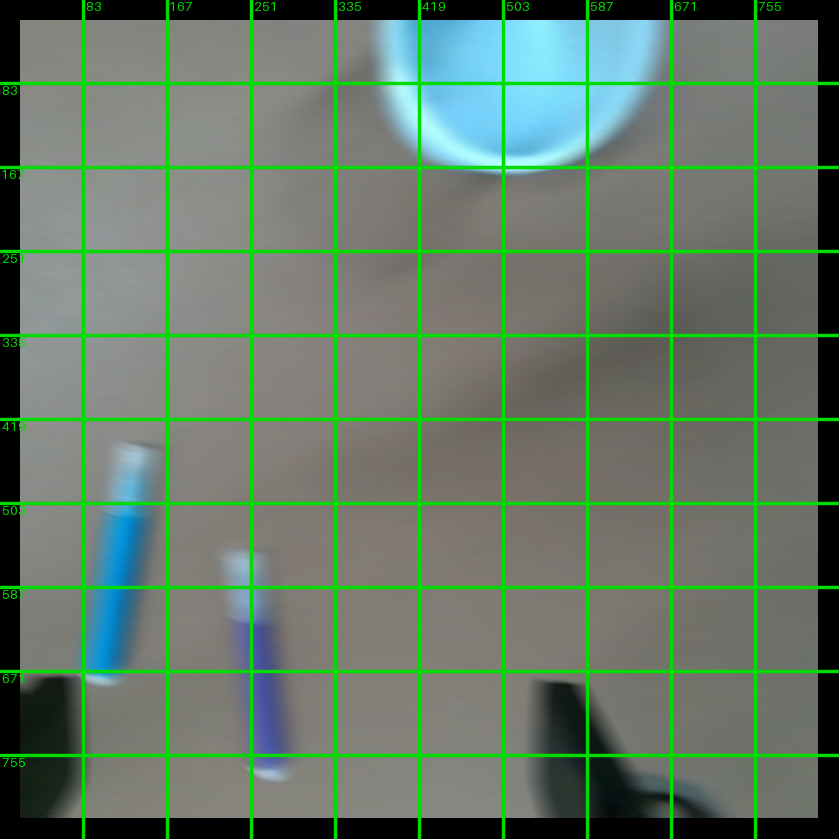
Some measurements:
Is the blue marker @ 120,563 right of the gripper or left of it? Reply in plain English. Pretty sure it's left.
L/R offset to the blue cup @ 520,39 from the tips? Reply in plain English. Around 8.0 cm to the right.
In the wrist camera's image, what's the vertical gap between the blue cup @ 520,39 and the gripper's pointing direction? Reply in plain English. Estimate: 20.3 cm up.
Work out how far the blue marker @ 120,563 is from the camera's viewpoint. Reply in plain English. I'd estimate 40.3 cm.
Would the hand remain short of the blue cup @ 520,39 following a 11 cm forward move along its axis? Yes.
